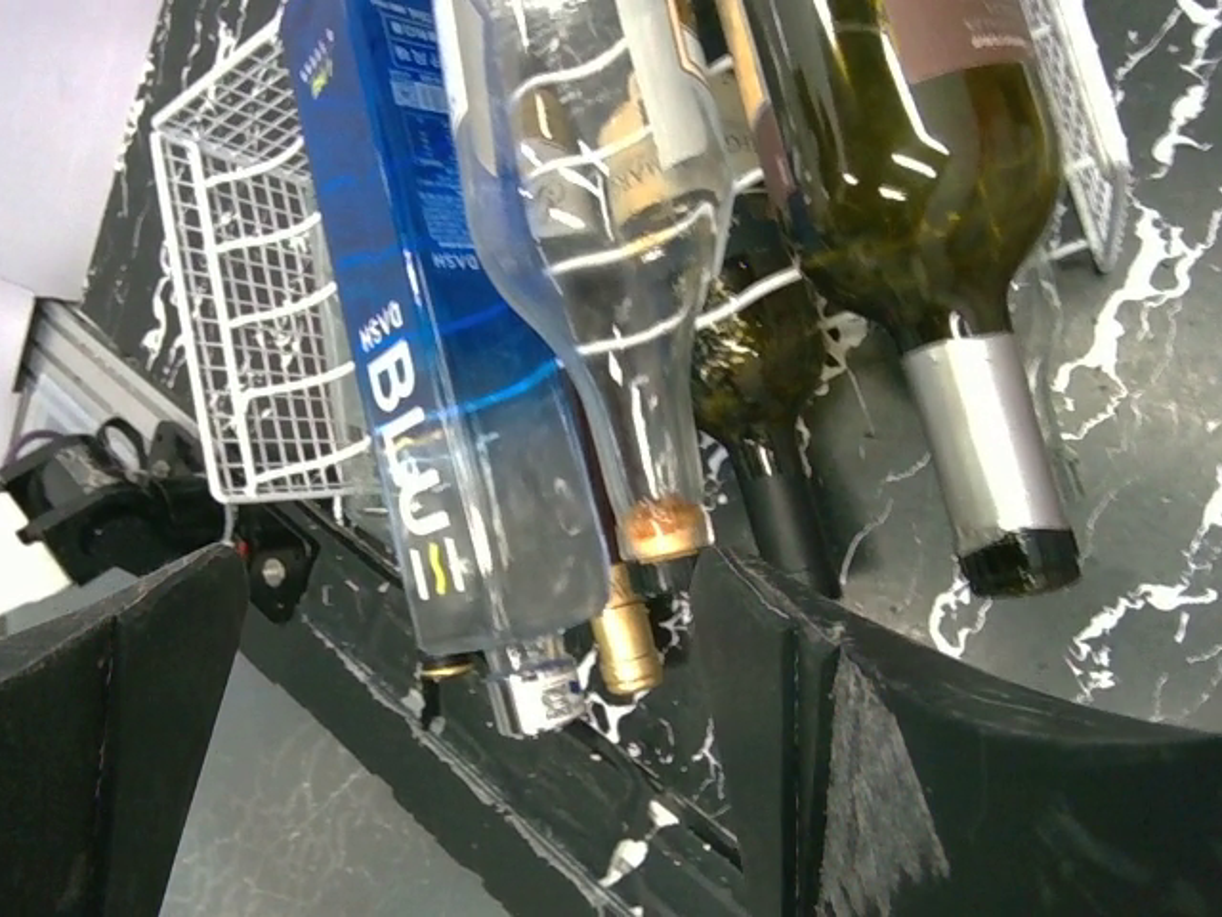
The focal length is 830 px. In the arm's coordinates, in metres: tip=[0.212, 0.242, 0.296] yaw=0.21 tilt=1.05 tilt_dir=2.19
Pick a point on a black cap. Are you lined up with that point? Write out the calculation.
Black cap: at (1026, 564)
Where the gripper would land if lowered vertically: (811, 529)
Offset right in the picture ≈ 0.081 m
Offset up in the picture ≈ -0.005 m
Picture right, in the arm's axes = (cos(yaw), sin(yaw)) = (cos(0.21), sin(0.21)) = (0.978, 0.208)
Picture up, in the arm's axes = (-sin(yaw), cos(yaw)) = (-0.208, 0.978)
Move = offset right × picture right + offset up × picture up = 0.081 × (0.978, 0.208) + (-0.005) × (-0.208, 0.978) = (0.080, 0.012) m
New position = tip + move = (0.212, 0.242) + (0.080, 0.012) = (0.292, 0.254) m
Distance to move = √(0.080² + 0.012²) = 0.081 m
Lined up (within 0.02 m)? 0.081 ≥ 0.02, so no
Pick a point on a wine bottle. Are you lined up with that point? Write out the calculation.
Wine bottle: at (913, 176)
Where the gripper would land if lowered vertically: (811, 529)
Offset right in the picture ≈ 0.060 m
Offset up in the picture ≈ 0.095 m
Picture right, in the arm's axes = (cos(yaw), sin(yaw)) = (cos(0.21), sin(0.21)) = (0.978, 0.208)
Picture up, in the arm's axes = (-sin(yaw), cos(yaw)) = (-0.208, 0.978)
Move = offset right × picture right + offset up × picture up = 0.060 × (0.978, 0.208) + 0.095 × (-0.208, 0.978) = (0.039, 0.105) m
New position = tip + move = (0.212, 0.242) + (0.039, 0.105) = (0.251, 0.347) m
Distance to move = √(0.039² + 0.105²) = 0.112 m
Lined up (within 0.02 m)? 0.112 ≥ 0.02, so no
